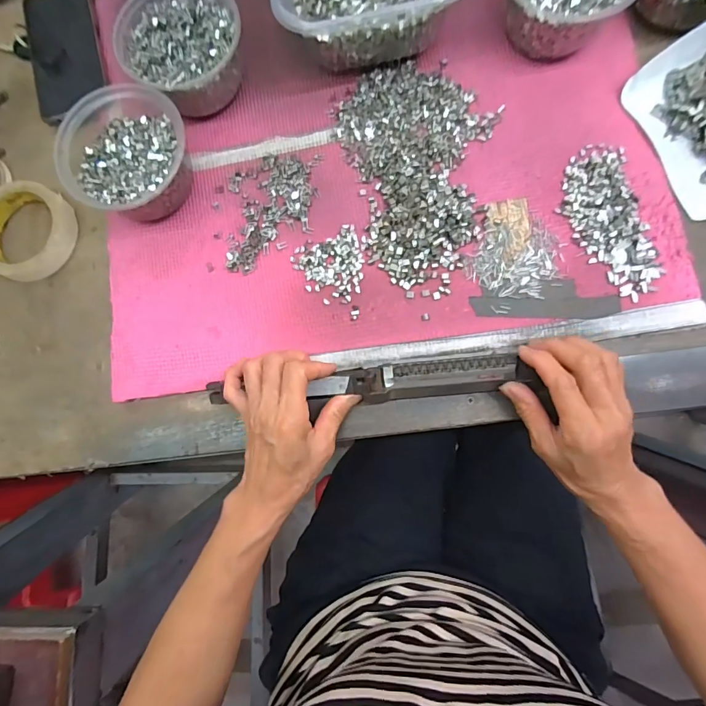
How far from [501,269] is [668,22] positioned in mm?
276

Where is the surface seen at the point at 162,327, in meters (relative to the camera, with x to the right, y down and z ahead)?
(-0.181, -0.024, 0.379)

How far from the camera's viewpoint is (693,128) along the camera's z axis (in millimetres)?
376

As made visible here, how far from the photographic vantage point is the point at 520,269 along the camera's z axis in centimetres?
36.9

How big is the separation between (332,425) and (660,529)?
265mm

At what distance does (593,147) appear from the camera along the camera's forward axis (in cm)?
38.1

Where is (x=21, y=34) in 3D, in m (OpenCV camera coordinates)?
(-0.362, -0.347, 0.442)

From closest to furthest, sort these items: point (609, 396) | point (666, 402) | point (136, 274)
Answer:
1. point (609, 396)
2. point (666, 402)
3. point (136, 274)

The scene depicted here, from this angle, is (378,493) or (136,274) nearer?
(136,274)

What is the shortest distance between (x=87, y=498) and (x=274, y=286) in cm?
77.1

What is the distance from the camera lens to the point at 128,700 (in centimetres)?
29.2

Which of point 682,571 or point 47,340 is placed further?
point 47,340

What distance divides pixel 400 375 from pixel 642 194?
270mm

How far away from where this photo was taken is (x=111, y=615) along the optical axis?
1.599 ft

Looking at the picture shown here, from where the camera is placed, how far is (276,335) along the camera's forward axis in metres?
0.38

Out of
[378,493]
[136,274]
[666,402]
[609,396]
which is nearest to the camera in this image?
[609,396]

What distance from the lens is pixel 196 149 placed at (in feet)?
1.35

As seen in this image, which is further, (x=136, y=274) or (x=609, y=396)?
(x=136, y=274)

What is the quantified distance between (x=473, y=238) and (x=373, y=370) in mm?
151

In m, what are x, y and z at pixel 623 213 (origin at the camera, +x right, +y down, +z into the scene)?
(0.234, -0.121, 0.366)

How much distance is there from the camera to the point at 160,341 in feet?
1.24

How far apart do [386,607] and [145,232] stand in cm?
44.1

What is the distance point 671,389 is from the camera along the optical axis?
35.1 centimetres
